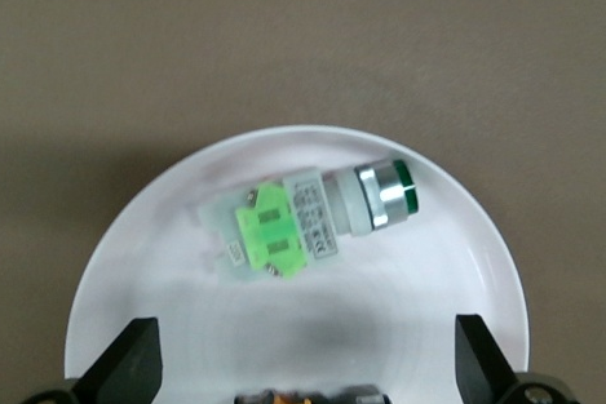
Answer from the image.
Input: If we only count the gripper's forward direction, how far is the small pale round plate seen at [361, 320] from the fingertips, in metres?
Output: 0.051 m.
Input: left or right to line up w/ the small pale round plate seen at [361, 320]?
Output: Right.
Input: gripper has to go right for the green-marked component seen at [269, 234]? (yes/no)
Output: No.
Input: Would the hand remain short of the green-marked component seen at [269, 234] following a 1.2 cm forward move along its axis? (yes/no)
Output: Yes.
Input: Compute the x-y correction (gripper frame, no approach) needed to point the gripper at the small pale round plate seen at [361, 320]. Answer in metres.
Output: Right: 0.020 m, down: 0.024 m.
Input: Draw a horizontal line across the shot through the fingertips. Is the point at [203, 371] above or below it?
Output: Below.
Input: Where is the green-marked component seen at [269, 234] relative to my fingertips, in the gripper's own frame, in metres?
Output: Left: 0.015 m, up: 0.023 m, forward: 0.023 m.
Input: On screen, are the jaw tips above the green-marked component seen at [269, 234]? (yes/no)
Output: No.
